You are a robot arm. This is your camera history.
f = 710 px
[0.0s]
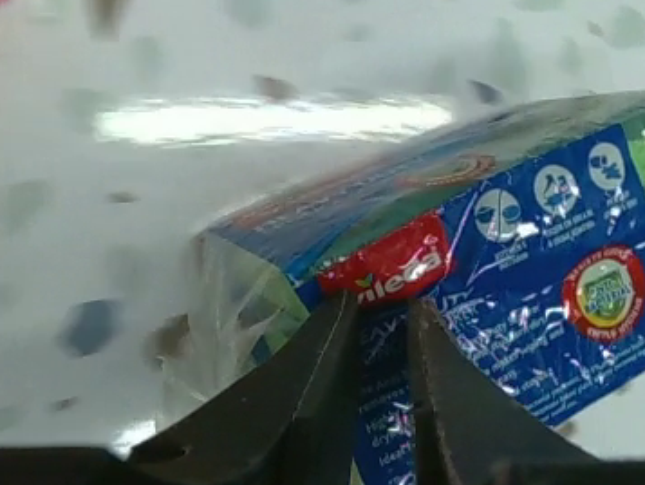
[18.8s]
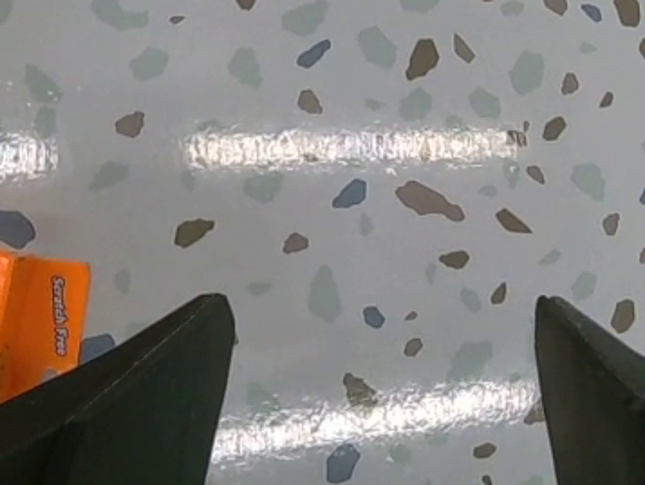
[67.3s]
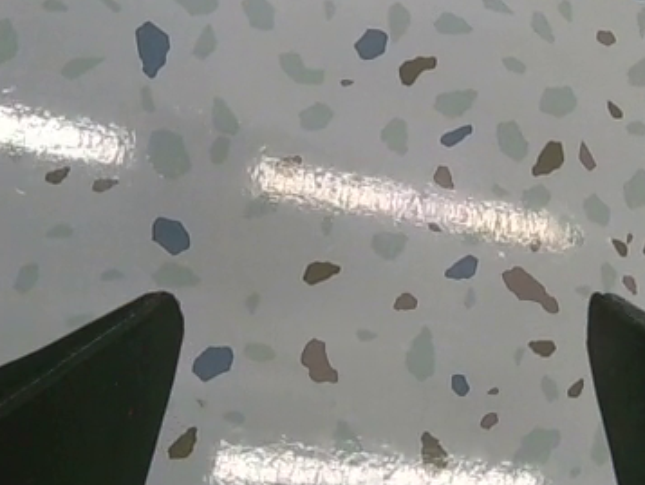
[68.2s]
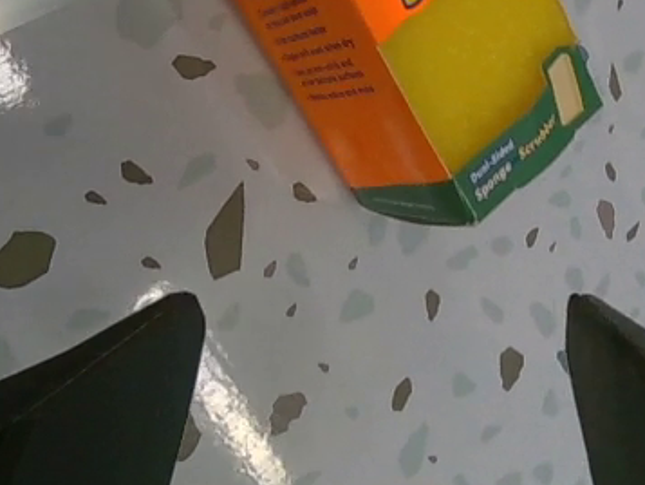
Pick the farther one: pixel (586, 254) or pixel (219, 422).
pixel (586, 254)
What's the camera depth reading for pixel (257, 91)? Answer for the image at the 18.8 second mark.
about 10.8 in
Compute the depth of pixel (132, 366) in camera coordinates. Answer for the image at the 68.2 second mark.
about 4.6 in
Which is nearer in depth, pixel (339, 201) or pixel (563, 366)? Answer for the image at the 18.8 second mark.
pixel (563, 366)
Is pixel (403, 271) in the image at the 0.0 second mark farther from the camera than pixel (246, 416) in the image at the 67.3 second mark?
nope
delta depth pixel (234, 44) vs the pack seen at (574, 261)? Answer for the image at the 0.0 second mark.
about 2.0 in
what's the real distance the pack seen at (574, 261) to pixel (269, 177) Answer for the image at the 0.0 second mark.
about 3.7 in
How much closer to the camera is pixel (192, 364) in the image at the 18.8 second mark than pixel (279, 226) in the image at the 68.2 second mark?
5.0 in
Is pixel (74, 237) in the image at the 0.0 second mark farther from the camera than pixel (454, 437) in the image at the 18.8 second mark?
nope
